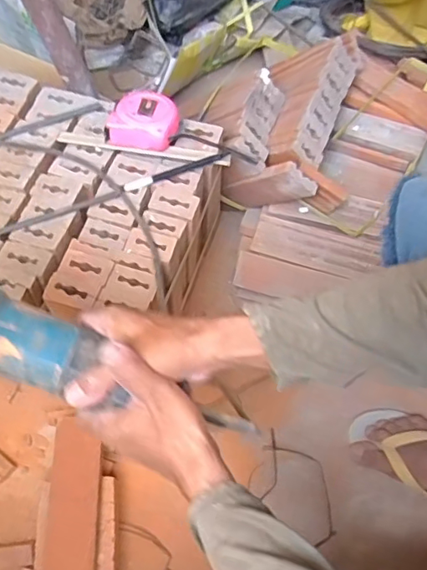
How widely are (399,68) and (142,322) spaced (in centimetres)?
87.5

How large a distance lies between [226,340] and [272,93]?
1.972 ft

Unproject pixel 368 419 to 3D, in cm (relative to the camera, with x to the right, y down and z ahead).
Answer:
(23.3, 20.2, 78.6)

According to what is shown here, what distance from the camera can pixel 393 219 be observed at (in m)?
0.56

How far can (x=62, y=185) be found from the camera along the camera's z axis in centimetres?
72.9

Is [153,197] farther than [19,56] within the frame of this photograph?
No

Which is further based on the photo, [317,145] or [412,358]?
[317,145]

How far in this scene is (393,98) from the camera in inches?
38.59

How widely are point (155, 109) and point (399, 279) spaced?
46.7 centimetres

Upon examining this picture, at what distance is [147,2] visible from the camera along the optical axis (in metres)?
1.14

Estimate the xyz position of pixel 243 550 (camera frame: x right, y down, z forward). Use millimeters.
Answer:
(21, 186, 359)

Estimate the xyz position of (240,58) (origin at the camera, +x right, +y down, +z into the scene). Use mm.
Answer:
(56, -467, 1156)

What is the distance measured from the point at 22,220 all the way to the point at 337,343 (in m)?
0.45

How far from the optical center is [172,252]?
0.69 m

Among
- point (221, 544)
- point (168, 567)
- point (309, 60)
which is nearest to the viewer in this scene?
point (221, 544)

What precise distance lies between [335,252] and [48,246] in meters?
0.45

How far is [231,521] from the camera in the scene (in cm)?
37.1

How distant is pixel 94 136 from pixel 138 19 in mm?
531

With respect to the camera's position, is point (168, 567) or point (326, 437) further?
point (326, 437)

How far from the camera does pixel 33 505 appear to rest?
728 millimetres

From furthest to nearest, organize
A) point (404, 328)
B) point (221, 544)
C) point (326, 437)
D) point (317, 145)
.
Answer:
point (317, 145), point (326, 437), point (404, 328), point (221, 544)

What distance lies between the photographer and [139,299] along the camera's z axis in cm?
64.7

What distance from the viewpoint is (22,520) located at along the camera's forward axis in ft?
2.35
